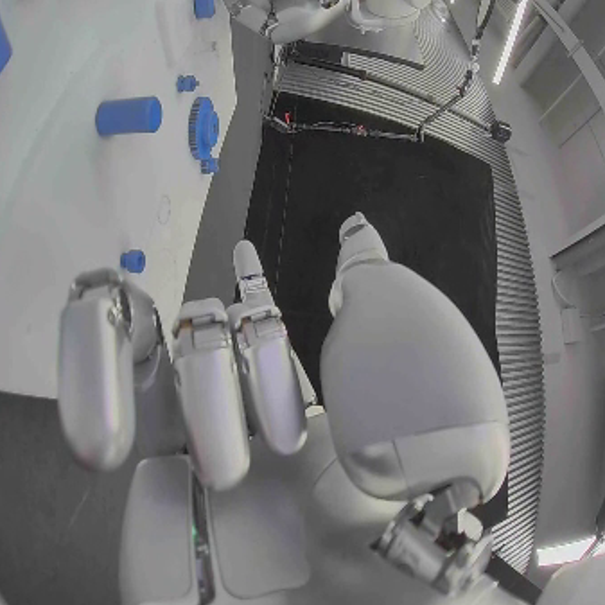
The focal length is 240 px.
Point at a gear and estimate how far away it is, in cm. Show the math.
Position in the image: (205, 131)
Edges: (204, 97), (204, 173)
Size in the image = 173 - 97 = 76 px
Actual size: about 7.5 cm
Distance from the camera = focal length * actual size / size in the image = 240 * 7.5 / 76 = 23.7 cm
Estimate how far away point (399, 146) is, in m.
1.133
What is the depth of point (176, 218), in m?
0.228
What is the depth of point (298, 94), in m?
0.972
